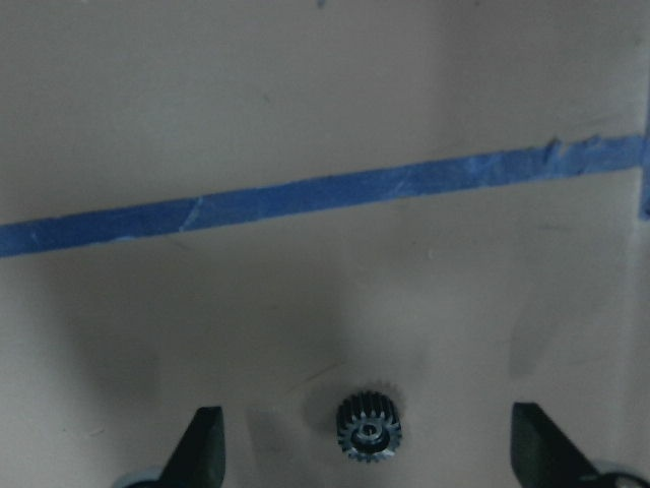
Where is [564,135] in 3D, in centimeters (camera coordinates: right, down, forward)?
(6.8, -3.2, 13.6)

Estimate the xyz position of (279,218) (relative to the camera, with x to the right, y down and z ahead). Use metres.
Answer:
(-0.014, -0.008, 0.141)

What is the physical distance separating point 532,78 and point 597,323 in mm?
85

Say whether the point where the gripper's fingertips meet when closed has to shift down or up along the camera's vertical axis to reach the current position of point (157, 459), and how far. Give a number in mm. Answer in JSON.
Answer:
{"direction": "down", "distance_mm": 20}

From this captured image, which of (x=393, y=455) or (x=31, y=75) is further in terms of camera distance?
(x=393, y=455)

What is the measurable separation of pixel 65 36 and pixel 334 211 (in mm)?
85

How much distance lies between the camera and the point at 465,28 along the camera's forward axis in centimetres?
12.5

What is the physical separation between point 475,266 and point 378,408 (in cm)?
5.8

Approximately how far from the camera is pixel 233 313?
0.15 m

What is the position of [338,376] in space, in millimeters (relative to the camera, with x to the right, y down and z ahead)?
(4, 45, 161)

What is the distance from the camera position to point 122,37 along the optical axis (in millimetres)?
123

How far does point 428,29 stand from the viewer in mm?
125

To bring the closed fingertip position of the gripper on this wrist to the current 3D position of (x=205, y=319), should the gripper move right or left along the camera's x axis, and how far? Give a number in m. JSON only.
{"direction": "left", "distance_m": 0.052}

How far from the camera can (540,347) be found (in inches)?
6.31

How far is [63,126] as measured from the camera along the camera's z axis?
13.0 centimetres

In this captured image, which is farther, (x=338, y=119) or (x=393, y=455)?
(x=393, y=455)

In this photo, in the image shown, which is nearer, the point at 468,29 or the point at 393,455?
the point at 468,29

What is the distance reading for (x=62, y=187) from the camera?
0.14 metres

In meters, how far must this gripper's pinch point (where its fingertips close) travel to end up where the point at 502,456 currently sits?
0.06

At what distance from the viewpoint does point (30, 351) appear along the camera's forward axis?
154 millimetres

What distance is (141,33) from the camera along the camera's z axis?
12.3 cm

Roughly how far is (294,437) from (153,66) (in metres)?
0.13

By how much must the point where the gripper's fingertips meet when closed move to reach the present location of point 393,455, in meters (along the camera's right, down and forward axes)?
(0.012, 0.020, 0.014)

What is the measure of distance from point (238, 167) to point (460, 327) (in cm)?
8.8

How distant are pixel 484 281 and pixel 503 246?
13 millimetres
